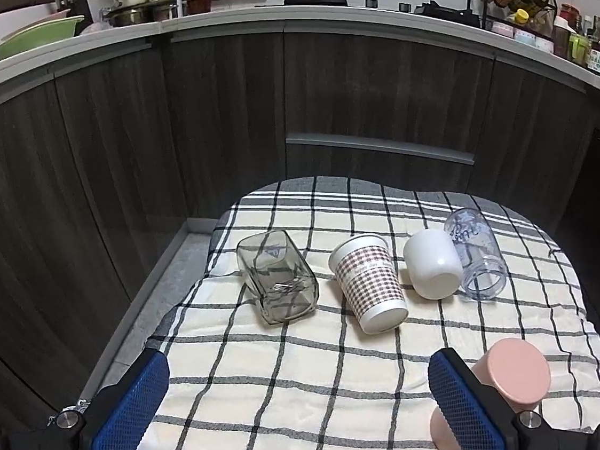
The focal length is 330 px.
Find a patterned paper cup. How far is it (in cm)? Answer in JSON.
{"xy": [362, 265], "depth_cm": 33.7}
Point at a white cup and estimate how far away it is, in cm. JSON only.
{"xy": [434, 265], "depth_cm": 34.6}
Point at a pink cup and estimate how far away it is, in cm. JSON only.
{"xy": [511, 365], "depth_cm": 18.6}
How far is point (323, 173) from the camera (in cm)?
99.9
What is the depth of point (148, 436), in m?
0.24
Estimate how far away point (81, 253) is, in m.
0.64
